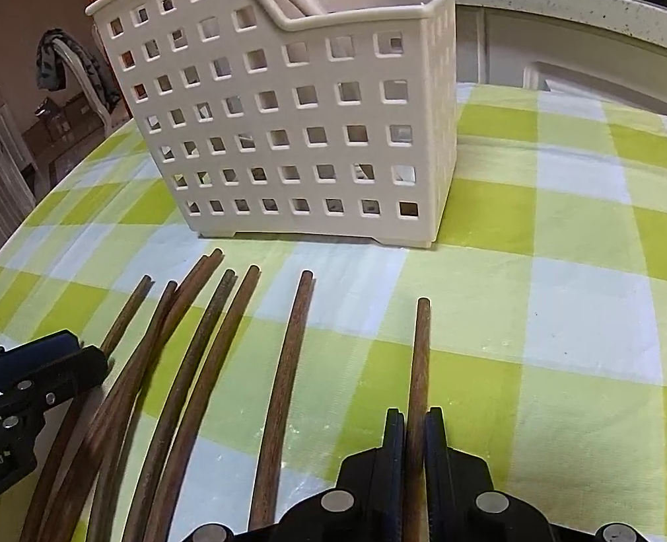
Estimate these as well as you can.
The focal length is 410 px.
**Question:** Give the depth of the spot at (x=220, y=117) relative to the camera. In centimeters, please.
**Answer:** About 16.3cm

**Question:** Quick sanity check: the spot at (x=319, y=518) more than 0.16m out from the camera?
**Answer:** No

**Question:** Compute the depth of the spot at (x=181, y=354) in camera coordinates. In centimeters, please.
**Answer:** About 17.2cm

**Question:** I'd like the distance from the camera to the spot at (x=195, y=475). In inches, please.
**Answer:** About 5.1in

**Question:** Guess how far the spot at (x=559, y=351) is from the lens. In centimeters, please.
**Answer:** About 13.0cm

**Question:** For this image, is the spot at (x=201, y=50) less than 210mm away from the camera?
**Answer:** Yes

